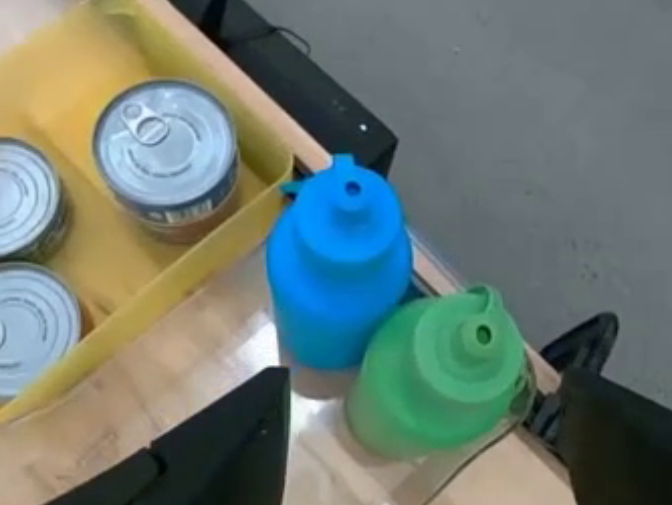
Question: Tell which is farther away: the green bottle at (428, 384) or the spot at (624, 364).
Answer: the spot at (624, 364)

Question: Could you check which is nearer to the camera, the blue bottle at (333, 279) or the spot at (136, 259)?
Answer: the blue bottle at (333, 279)

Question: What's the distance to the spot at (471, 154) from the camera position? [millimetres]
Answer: 1479 millimetres

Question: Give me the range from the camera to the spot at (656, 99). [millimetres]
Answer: 1564 millimetres

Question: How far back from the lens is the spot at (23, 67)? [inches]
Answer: 17.9 inches

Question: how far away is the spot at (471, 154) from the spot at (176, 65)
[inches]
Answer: 42.8 inches

